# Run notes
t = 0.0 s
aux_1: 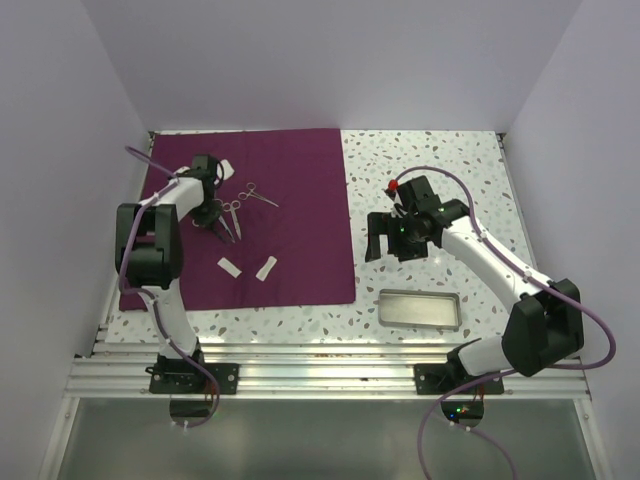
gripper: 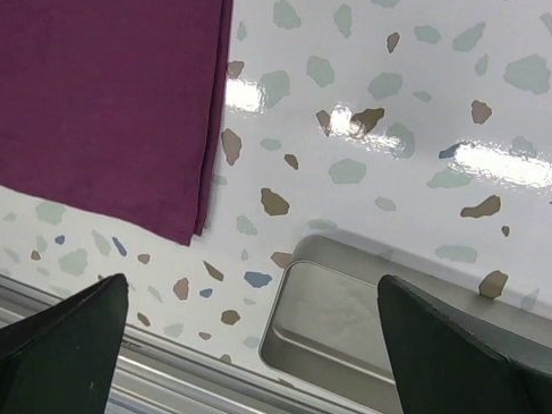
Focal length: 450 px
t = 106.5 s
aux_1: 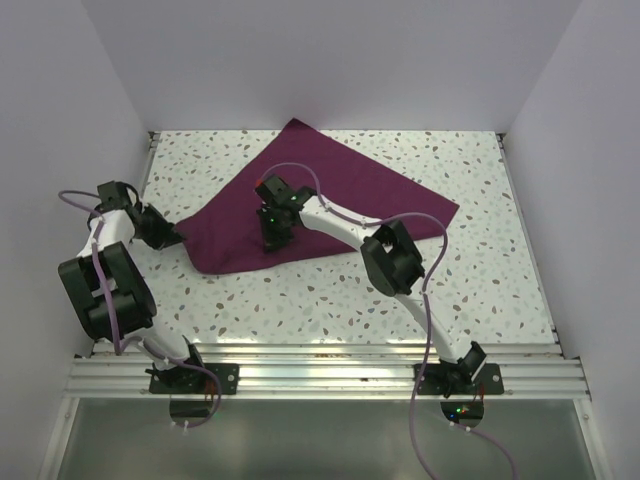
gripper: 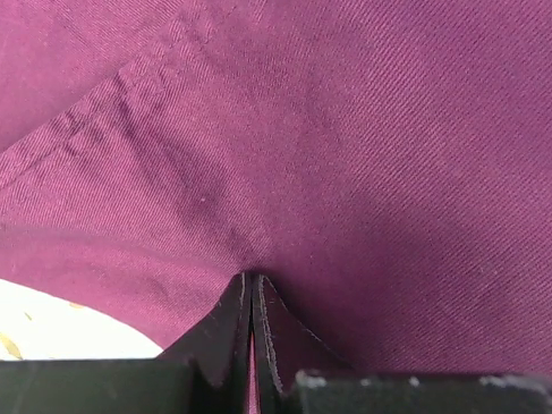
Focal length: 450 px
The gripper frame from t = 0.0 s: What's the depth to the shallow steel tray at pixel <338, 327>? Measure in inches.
11.3 inches
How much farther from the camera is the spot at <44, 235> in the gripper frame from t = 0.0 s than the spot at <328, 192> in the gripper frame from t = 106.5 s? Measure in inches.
8.1 inches
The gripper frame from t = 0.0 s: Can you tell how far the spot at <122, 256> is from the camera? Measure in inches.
12.3 inches
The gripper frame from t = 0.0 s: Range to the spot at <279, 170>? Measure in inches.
9.9 inches
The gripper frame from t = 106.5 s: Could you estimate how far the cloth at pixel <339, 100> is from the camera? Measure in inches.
4.3 inches
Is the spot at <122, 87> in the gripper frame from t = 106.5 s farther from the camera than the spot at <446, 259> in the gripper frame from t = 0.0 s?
no
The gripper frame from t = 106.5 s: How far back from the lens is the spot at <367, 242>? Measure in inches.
4.7 inches
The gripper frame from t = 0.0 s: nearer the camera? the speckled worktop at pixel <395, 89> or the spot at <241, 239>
the speckled worktop at pixel <395, 89>
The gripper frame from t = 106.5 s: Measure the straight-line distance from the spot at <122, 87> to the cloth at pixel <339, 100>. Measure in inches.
2.6 inches
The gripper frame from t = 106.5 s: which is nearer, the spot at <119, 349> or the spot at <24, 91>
the spot at <24, 91>
